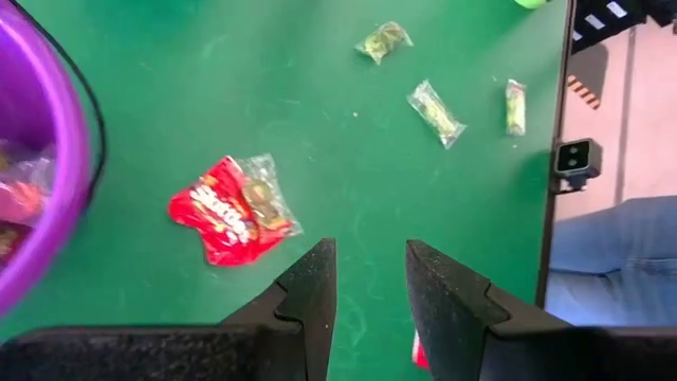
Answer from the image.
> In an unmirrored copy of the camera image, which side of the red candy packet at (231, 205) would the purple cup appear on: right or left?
left
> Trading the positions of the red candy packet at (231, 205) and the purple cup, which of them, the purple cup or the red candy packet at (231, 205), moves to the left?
the red candy packet
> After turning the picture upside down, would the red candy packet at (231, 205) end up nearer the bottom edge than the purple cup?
no
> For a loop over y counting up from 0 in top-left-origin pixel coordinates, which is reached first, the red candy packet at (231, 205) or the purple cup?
the purple cup
